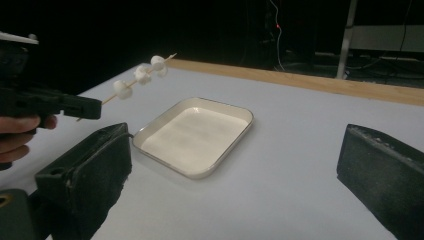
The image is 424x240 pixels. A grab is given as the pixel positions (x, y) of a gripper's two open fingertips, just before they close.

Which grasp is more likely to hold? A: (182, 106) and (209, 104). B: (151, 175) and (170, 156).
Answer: B

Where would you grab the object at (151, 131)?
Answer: [[227, 144], [242, 154]]

